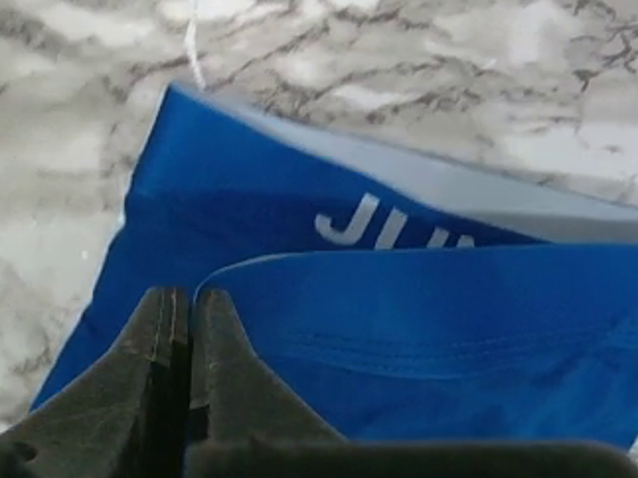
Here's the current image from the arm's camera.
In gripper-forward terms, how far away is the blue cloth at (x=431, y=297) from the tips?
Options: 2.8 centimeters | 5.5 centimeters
2.8 centimeters
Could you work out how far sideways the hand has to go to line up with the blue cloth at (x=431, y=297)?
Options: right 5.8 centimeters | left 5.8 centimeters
right 5.8 centimeters
